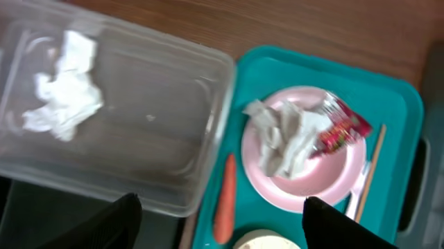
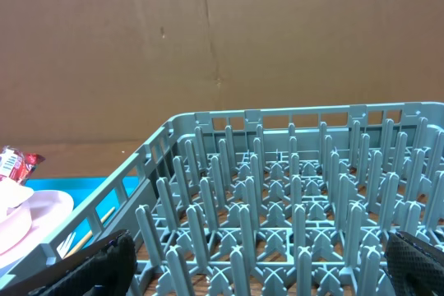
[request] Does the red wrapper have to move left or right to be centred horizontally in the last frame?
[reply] Right
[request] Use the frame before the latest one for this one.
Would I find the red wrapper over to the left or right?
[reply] Right
